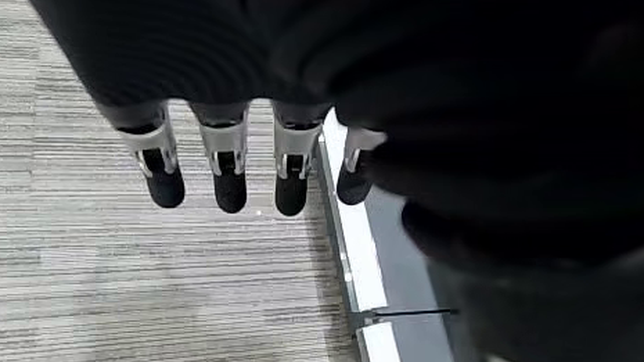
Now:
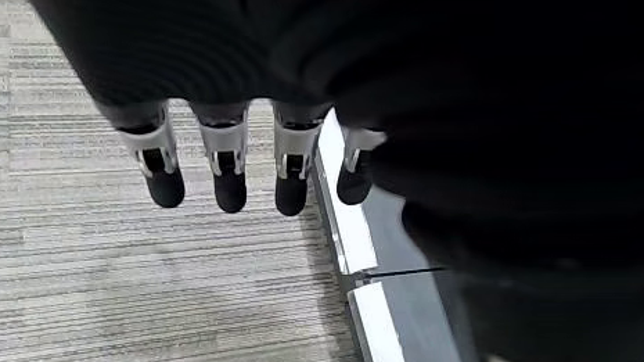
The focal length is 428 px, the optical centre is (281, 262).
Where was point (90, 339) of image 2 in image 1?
[100, 361]
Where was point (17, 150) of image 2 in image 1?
[39, 171]
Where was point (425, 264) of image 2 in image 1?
[434, 303]
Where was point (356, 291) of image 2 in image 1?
[365, 330]
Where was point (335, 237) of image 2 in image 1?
[347, 274]
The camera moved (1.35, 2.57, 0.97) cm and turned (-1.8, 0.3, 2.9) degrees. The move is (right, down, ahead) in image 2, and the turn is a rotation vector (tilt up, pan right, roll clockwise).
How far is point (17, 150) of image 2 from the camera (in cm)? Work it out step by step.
Match in image 1: (39, 171)
Lens distortion: small
With the camera's turn undone = (39, 171) rotated by (1.8, -0.3, -2.9) degrees = (30, 169)
Shift in y = 169 − 150 = 19 px
Pixels from centre = 169 − 262 = -93 px
Depth = (focal length × move down − pixels from centre × move ahead) / shift = (428 × 2.57 − (-93) × 0.97) / 19 = (1099.96 − (-90.21)) / 19 = 1190.17 / 19 = 62.6 cm
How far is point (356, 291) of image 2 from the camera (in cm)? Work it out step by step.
Match in image 1: (365, 330)
Lens distortion: small
With the camera's turn undone = (365, 330) rotated by (1.8, -0.3, -2.9) degrees = (365, 312)
Shift in y = 312 − 291 = 21 px
Pixels from centre = 312 − 262 = 50 px
Depth = (focal length × move down − pixels from centre × move ahead) / shift = (428 × 2.57 − 50 × 0.97) / 21 = (1099.96 − 48.5) / 21 = 1051.46 / 21 = 50.1 cm
